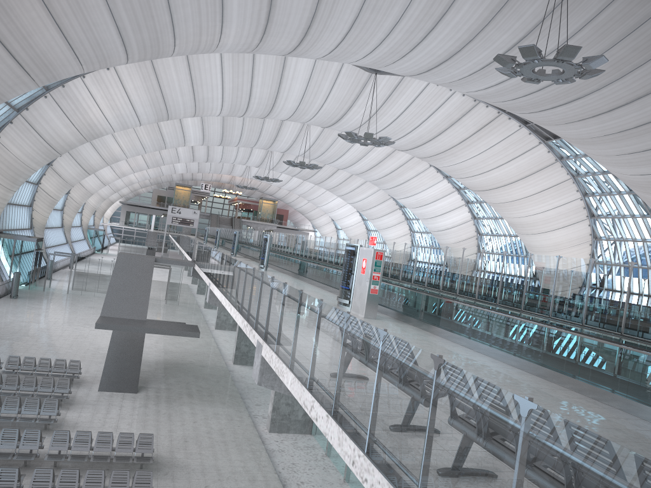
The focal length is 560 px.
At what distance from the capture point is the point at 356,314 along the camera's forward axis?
49.4ft

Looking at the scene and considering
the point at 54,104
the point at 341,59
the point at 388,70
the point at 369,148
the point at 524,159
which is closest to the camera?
the point at 341,59

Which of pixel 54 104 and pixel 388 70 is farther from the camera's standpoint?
pixel 54 104

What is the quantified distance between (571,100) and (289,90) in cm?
1957

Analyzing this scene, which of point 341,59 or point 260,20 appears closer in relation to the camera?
point 260,20

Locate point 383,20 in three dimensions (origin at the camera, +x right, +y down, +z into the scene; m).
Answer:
(2.61, -10.06, 25.31)

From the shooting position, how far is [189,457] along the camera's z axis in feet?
54.0

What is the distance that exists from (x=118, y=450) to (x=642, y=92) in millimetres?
28522

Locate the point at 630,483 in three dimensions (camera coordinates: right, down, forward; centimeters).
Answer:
(121, 95, 224)

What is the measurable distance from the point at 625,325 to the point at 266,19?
66.2 ft

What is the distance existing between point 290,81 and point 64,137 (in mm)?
16399

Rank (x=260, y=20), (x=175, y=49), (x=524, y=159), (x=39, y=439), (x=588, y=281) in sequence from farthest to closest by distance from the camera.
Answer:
1. (x=524, y=159)
2. (x=175, y=49)
3. (x=260, y=20)
4. (x=39, y=439)
5. (x=588, y=281)

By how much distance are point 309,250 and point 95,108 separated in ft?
62.5

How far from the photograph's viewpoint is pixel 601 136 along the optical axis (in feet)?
109

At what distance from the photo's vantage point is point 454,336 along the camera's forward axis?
490 inches

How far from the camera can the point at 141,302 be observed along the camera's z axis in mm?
22691

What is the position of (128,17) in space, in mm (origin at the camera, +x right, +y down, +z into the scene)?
(-7827, -9015, 22426)

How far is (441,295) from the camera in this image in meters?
16.0

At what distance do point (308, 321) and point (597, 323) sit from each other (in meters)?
6.55

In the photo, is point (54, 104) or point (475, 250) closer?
point (475, 250)

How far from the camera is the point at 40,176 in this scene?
5410 cm

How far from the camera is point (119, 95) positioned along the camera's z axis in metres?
38.2

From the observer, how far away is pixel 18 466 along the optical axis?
14397mm
